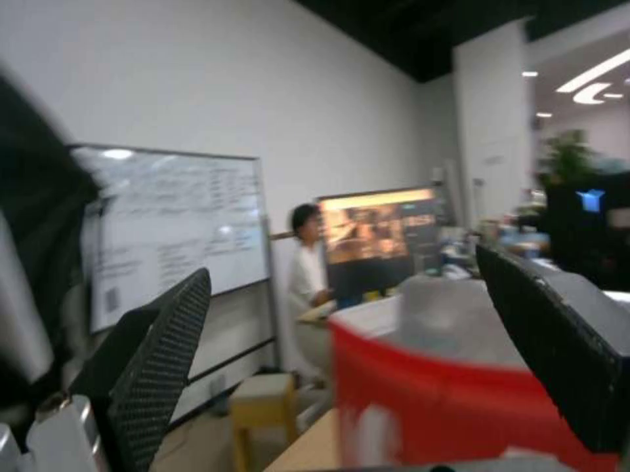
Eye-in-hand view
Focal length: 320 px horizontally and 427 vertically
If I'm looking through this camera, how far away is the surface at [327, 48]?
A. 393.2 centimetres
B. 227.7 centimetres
A.
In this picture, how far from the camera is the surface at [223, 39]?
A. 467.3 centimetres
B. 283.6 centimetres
B.
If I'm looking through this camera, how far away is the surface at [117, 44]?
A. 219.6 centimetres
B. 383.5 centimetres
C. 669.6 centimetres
A.
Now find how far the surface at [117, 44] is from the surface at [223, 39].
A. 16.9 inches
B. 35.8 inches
B.
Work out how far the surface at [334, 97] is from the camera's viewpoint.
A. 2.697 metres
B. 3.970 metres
B.
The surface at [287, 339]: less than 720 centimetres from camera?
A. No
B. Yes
B.
